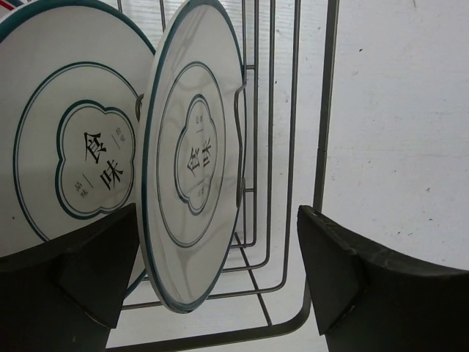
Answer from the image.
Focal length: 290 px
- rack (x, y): (322, 146)
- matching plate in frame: Yes
